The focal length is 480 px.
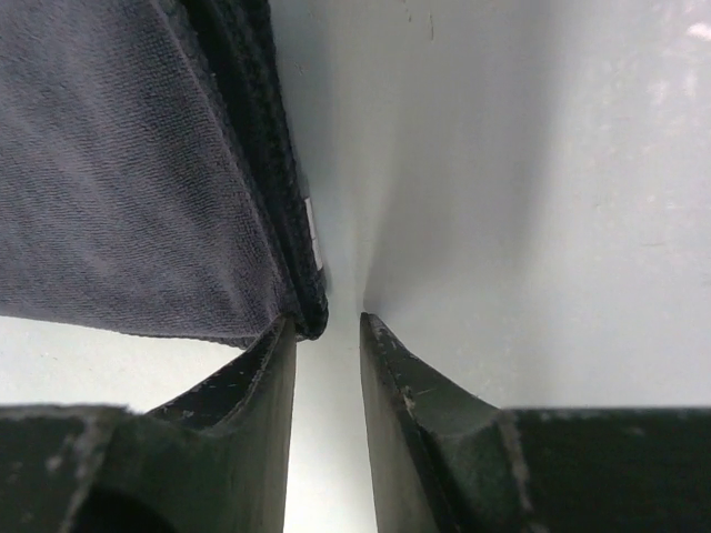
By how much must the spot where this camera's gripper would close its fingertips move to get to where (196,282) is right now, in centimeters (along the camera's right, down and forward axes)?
(-4.3, -1.3, 0.4)

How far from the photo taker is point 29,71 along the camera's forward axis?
13.5cm

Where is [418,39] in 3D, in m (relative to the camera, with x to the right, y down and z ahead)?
(0.013, -0.049, 0.104)

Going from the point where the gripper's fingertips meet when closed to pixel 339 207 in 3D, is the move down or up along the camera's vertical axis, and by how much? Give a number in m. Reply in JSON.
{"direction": "up", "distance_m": 0.034}

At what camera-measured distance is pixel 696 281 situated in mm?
112

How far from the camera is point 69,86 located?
132 millimetres

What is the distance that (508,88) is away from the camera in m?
0.104

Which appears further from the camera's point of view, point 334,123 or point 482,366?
point 482,366

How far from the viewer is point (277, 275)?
5.49 inches

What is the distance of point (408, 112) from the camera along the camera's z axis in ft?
0.371

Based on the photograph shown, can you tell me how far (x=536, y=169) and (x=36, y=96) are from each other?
144 mm

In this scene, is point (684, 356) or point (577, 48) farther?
point (684, 356)

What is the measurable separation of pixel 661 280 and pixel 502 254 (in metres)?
0.036

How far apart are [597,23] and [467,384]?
0.102m

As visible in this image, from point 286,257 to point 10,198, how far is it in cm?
11.2

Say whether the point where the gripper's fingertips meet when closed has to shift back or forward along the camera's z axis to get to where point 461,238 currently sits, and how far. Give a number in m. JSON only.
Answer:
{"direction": "back", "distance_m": 0.023}

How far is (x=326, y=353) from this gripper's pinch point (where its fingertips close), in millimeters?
20

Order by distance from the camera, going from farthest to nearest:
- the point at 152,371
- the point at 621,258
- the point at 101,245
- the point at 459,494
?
the point at 152,371 > the point at 101,245 > the point at 621,258 > the point at 459,494

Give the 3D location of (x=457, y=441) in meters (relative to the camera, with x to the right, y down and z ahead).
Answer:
(0.009, 0.016, 0.043)

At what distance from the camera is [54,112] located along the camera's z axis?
5.47 inches

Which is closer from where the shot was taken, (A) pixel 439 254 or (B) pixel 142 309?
(A) pixel 439 254

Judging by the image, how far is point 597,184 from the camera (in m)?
0.108

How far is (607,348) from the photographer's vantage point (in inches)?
5.07

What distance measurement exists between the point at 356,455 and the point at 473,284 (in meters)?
0.097

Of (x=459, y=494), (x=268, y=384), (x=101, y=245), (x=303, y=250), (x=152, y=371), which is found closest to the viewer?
(x=459, y=494)

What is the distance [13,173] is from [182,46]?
3.63 inches

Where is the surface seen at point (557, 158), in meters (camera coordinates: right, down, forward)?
(0.044, -0.024, 0.108)
